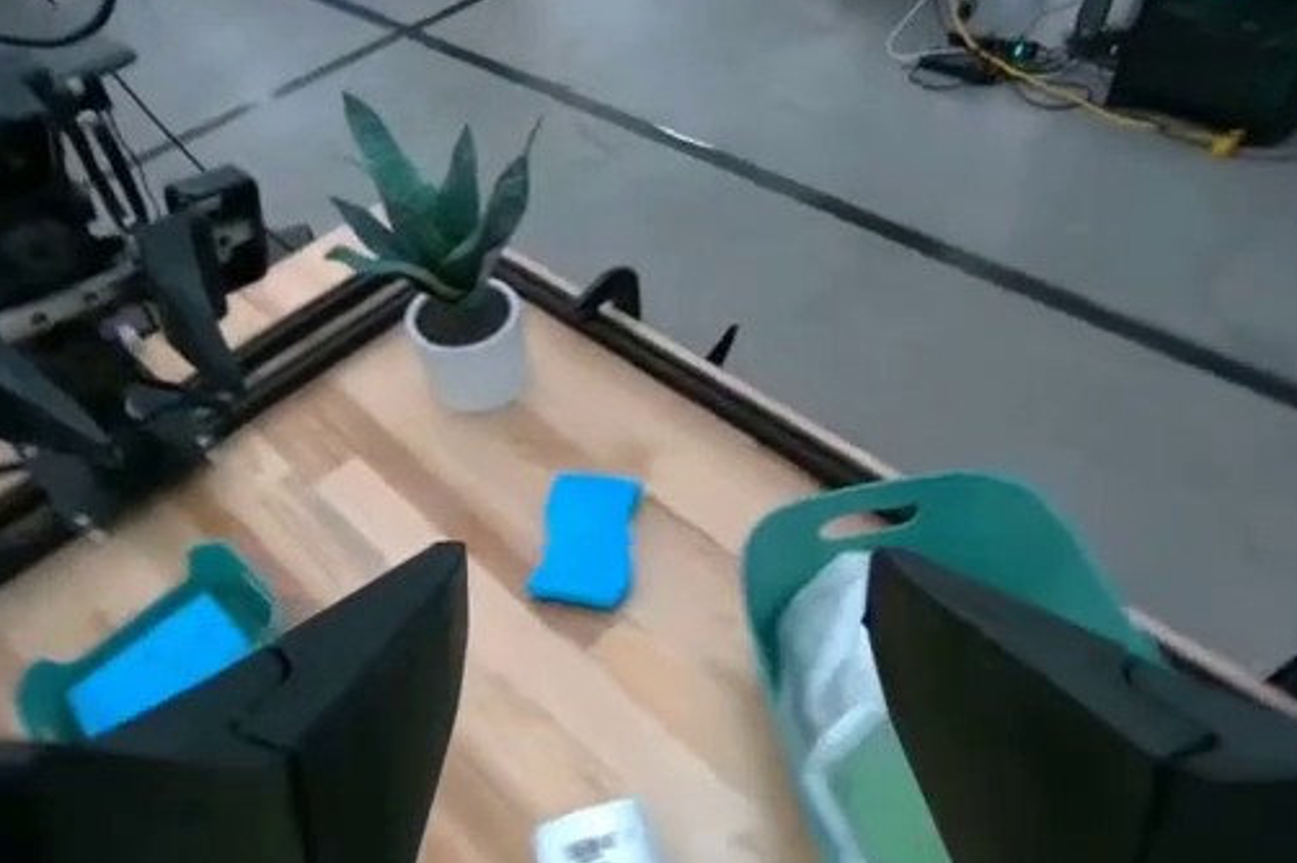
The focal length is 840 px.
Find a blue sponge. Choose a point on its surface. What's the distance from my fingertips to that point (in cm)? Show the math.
Where the fingertips would meet: at (673, 579), depth ~ 10.9 cm
Blue sponge: at (582, 574), depth ~ 59.2 cm
Forward = object depth - fingertip depth = 59.2 - 10.9 = 48.3 cm
Right of the fingertips ~ -1.7 cm
Down from the fingertips ~ 7.9 cm
Distance = sqrt(forward**2 + right**2 + down**2) = sqrt(48.3**2 + (-1.7)**2 + 7.9**2) = 49.0 cm
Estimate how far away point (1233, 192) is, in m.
2.262
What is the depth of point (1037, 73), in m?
2.727
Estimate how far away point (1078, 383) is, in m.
1.858
